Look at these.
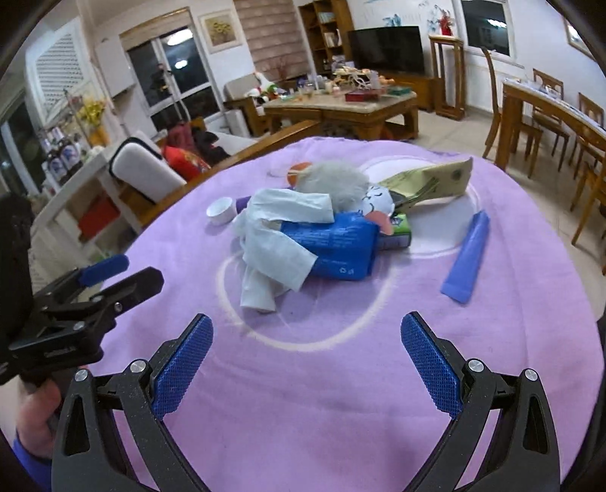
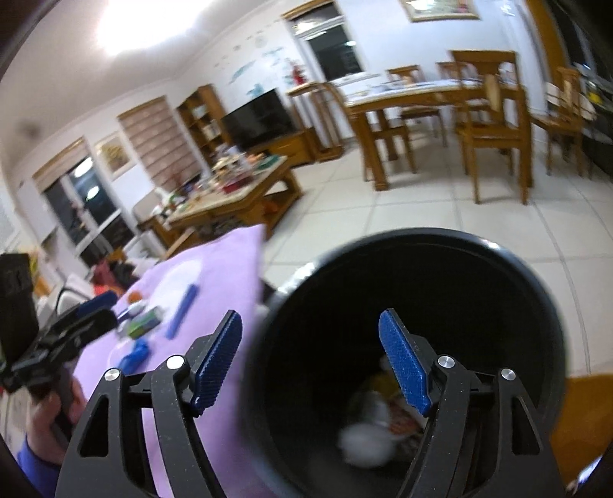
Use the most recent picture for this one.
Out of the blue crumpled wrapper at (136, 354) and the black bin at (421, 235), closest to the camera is the black bin.
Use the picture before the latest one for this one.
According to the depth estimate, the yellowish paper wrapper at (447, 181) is 18.9 centimeters from the camera.
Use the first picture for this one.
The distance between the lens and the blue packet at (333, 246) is 16.9 centimeters.
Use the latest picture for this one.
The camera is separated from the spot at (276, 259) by 166.1 centimeters.
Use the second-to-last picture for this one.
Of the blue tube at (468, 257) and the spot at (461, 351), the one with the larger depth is the blue tube at (468, 257).
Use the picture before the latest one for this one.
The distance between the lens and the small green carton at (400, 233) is 17.7 centimeters.
